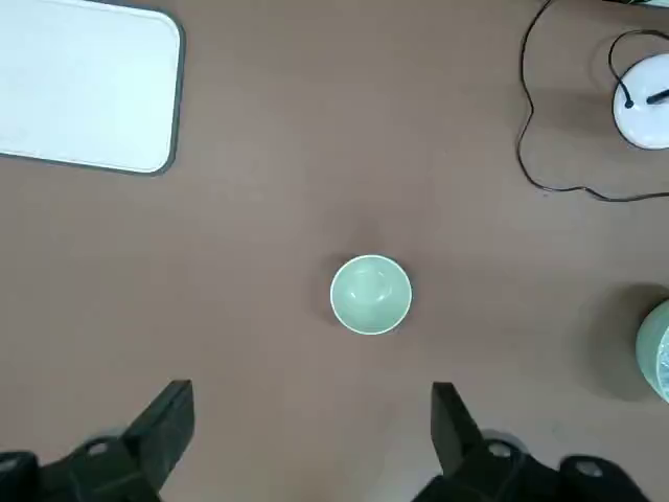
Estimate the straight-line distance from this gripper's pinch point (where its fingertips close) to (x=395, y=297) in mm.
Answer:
484

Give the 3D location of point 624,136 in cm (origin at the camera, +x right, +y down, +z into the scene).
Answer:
(44.8, -18.7, 62.4)

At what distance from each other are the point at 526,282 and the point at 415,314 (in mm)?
186

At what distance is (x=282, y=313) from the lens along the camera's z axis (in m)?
0.659

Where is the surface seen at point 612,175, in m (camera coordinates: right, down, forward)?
(0.435, -0.129, 0.634)

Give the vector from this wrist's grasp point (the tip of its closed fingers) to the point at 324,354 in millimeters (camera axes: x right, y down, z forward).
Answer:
(-11, 109, 511)

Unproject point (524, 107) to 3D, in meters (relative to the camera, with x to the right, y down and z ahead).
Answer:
(0.291, -0.231, 0.623)

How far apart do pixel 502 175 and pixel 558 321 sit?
0.845 ft

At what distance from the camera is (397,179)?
0.636 m

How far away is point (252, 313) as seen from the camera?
659mm

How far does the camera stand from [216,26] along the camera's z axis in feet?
2.000

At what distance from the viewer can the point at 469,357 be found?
667mm

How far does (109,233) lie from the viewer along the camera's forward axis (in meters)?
0.644

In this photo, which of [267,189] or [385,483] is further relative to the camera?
[385,483]

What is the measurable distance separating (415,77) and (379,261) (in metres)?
0.287

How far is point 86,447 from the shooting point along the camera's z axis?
0.096m

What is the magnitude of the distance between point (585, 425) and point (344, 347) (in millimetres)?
430

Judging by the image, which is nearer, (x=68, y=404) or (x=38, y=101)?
(x=38, y=101)

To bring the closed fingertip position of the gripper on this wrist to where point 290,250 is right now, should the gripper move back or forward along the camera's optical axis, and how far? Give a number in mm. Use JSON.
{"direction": "forward", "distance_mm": 492}

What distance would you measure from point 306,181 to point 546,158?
1.237 feet

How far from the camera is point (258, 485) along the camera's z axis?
0.691 m

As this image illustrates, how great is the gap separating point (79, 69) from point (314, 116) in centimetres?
36.2

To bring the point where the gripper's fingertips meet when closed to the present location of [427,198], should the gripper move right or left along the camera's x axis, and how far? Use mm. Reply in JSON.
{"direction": "right", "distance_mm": 151}

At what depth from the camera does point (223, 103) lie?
2.041ft
